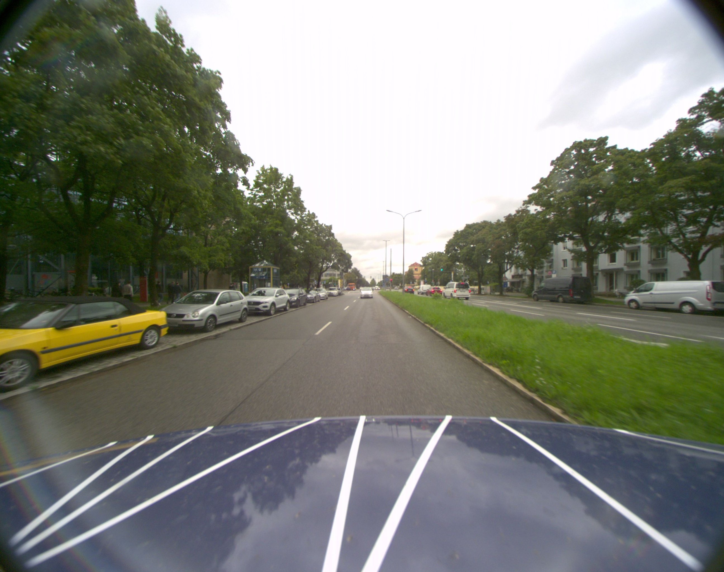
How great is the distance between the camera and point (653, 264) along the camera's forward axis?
27.3 m

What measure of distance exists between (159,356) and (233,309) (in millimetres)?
4071

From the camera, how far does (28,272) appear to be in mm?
20149

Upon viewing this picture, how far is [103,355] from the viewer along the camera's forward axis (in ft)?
17.5

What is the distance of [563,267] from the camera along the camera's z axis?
4003cm

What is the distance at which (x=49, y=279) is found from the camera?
2142 cm

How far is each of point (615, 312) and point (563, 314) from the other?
169 inches

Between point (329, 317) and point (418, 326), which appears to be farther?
point (329, 317)

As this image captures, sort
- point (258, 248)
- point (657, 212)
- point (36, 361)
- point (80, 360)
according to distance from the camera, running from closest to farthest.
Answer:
point (36, 361) → point (80, 360) → point (657, 212) → point (258, 248)

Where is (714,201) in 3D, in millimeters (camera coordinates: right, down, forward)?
(20448, -5061, 14823)

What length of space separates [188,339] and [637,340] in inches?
535

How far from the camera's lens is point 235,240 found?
32.9 meters

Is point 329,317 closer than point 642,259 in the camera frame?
Yes

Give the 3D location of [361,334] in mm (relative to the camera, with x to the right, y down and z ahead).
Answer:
(-74, 1583, 8783)

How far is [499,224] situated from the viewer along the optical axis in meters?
41.8

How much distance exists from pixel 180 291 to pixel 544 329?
2201 centimetres

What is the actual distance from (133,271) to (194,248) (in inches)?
526

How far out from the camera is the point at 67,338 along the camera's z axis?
15.3 ft

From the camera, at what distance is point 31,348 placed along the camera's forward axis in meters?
4.17

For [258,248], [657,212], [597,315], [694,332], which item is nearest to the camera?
[694,332]

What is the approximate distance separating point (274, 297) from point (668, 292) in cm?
2395

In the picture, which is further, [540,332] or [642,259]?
[642,259]

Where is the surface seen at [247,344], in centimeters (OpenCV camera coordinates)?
(-349, 166, 764)
